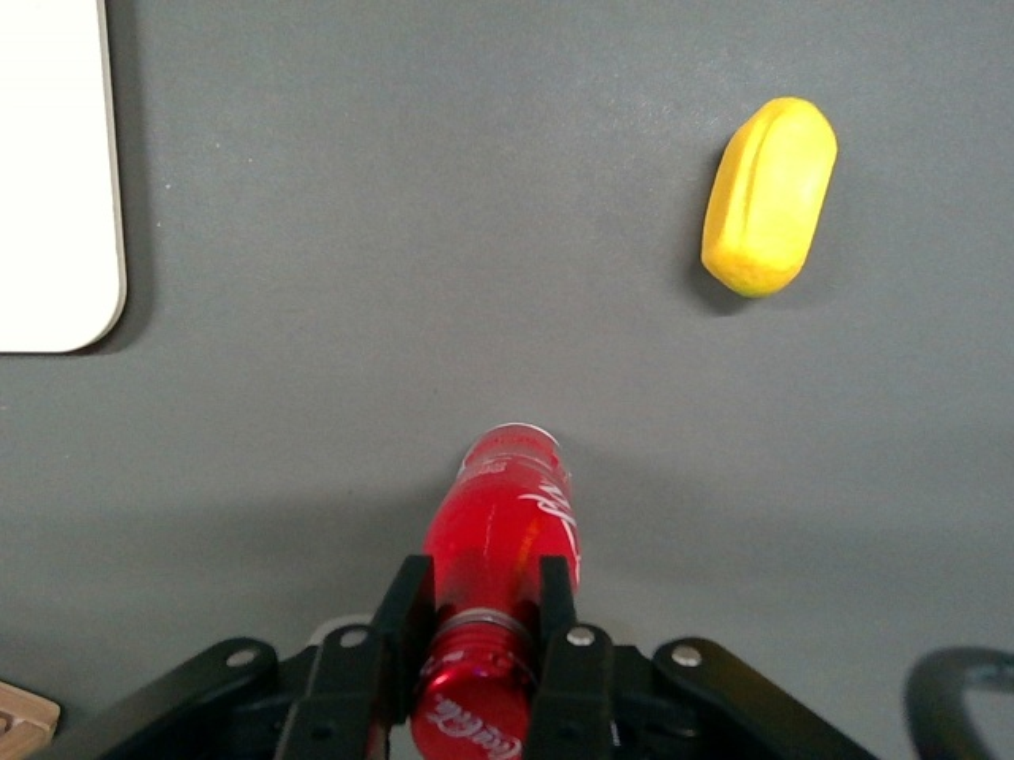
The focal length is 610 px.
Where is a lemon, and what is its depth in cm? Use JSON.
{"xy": [772, 178], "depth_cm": 24.0}
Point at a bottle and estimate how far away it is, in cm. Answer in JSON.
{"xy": [504, 515], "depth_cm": 18.0}
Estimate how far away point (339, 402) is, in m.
0.30
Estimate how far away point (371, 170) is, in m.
0.29
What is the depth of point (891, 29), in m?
0.27
